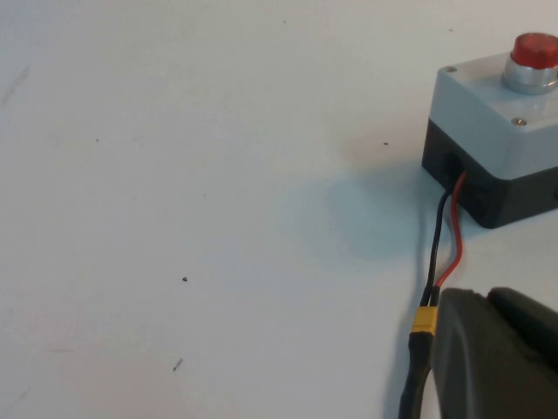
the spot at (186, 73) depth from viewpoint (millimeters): 465
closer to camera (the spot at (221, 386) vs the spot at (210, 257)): spot at (221, 386)
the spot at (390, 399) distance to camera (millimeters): 233
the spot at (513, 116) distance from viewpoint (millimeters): 266
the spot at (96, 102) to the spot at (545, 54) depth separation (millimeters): 172
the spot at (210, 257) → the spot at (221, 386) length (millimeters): 81
